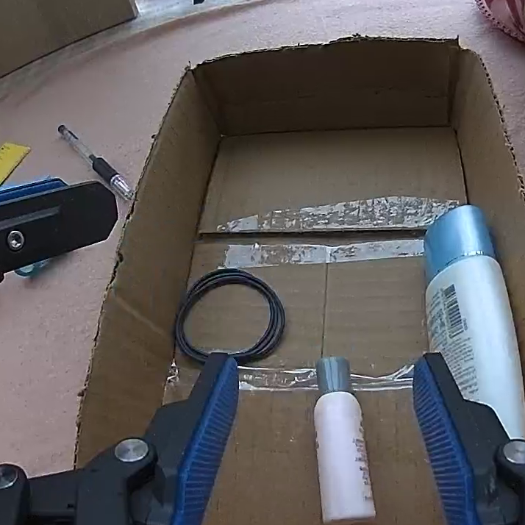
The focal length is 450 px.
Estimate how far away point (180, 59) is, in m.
0.366
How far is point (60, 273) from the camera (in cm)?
26.8
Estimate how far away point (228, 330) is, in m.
0.225
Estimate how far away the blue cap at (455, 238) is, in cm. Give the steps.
Real span ~ 3.0 cm
Edges: (424, 251), (487, 227)
Span in the image = sqrt((487 - 424)**2 + (251 - 227)**2) = 67 px
Distance = focal length * real span / span in the image = 450 * 3.0 / 67 = 20.1 cm
